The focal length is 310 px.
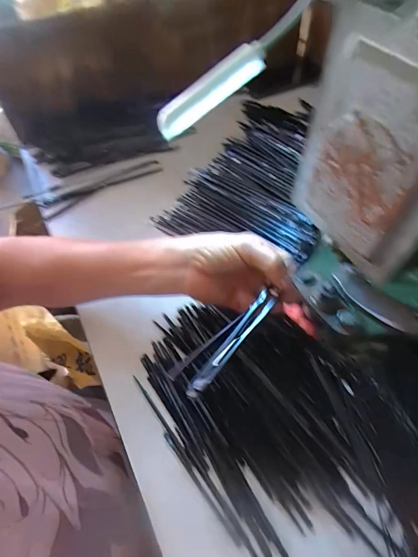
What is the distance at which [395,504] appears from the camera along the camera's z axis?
247 mm

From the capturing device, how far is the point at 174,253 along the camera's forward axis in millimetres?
269

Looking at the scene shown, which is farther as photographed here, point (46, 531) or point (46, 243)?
point (46, 243)

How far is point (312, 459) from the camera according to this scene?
26.7cm

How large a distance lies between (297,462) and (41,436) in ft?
0.662

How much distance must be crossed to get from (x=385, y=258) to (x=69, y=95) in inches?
28.71

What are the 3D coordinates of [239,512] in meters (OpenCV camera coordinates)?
(0.024, 0.189, 0.253)

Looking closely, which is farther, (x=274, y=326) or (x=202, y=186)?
(x=202, y=186)

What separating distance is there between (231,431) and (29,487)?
15.6 cm

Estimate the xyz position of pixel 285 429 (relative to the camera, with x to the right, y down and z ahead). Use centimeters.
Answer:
(6.7, 13.3, 27.6)

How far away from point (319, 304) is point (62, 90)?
0.688 m

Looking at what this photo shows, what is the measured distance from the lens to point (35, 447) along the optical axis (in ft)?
0.674

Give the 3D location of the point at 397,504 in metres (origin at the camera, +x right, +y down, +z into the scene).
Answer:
(0.149, 0.178, 0.247)

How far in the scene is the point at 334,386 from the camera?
0.300 metres

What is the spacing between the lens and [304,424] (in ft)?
0.912

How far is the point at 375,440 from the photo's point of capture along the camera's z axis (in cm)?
27.4

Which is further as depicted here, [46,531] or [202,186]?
[202,186]

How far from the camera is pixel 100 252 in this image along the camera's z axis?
294 mm

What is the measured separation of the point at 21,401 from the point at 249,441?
0.183 meters

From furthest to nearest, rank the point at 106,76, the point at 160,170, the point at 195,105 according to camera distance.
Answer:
the point at 106,76, the point at 160,170, the point at 195,105

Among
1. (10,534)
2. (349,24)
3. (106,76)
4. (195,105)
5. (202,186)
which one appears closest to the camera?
(349,24)

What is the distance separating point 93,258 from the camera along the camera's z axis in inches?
11.60

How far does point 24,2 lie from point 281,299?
1.274 m
